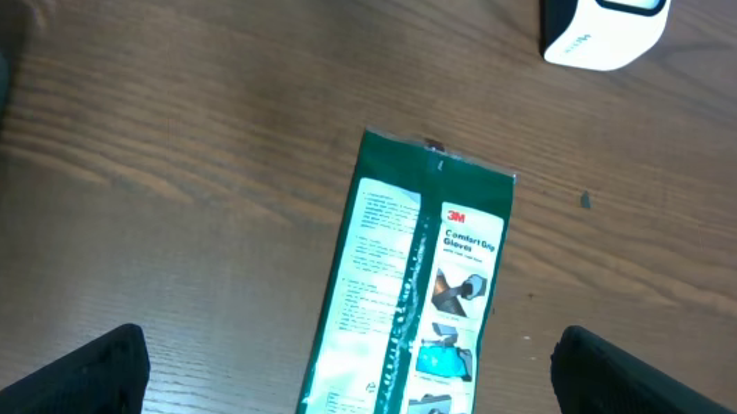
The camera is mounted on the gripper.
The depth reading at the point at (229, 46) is 35.2 cm.
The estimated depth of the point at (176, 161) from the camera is 33.2 cm.
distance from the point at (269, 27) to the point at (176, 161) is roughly 13.4 cm
